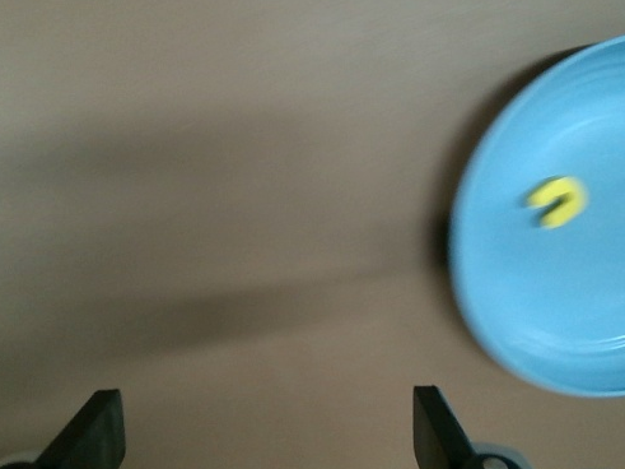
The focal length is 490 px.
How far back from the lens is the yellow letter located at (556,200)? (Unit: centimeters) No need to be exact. approx. 27 centimeters
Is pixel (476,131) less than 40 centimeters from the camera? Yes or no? yes
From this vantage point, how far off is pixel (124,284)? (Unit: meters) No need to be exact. approx. 0.27 meters
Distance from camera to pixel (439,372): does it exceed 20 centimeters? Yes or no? yes
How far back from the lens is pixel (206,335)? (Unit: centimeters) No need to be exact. approx. 28 centimeters
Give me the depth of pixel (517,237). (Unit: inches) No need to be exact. approx. 11 inches
